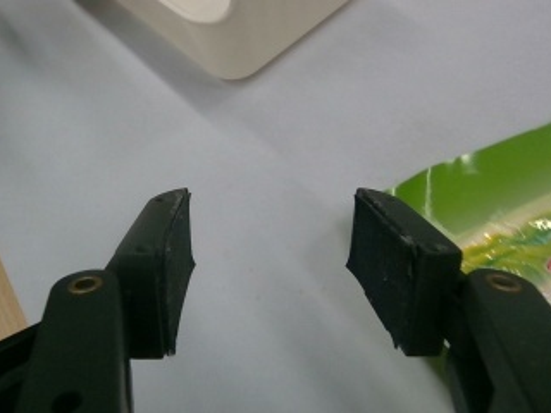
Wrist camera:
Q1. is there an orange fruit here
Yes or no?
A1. no

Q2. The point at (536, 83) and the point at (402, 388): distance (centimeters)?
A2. I get 16.8cm.

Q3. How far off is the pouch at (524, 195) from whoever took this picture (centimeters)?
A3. Roughly 16.9cm from the viewpoint.

